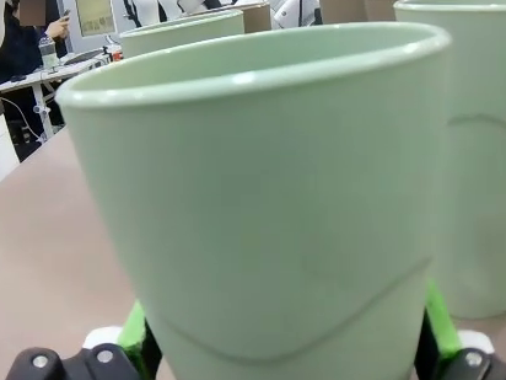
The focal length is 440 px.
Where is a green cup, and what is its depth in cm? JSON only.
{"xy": [273, 197], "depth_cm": 5.9}
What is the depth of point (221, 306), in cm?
6.9
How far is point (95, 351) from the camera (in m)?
0.090
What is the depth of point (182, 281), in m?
0.070
